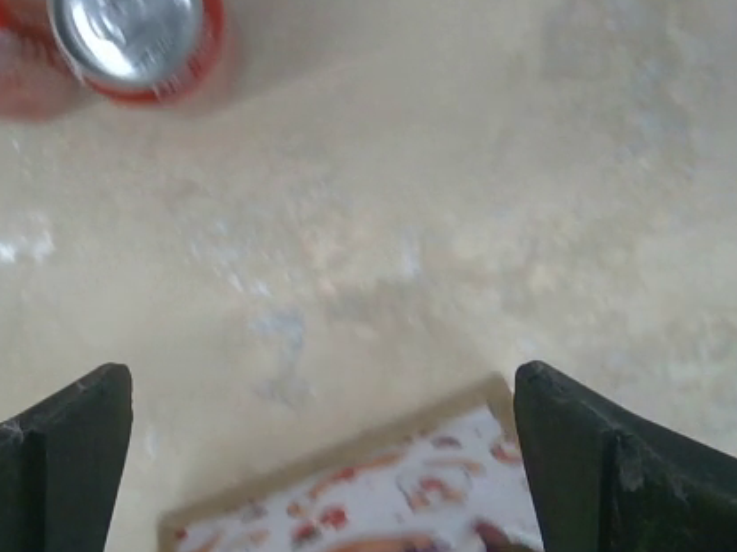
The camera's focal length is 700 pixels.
Prompt: I need to know: is point column 430, row 439 over 0.2 m from the camera?
Response: Yes

Prompt: distance camera the red cans @ column 132, row 9
Response: 0.243 m

Prompt: What's the range from the camera to the bag @ column 350, row 487?
Response: 0.332 m

Prompt: Find the distance between point column 602, row 183 and the camera.
Response: 0.388 m

Prompt: how far between the bag @ column 350, row 487 and the red cans @ column 132, row 9
Response: 0.227 m

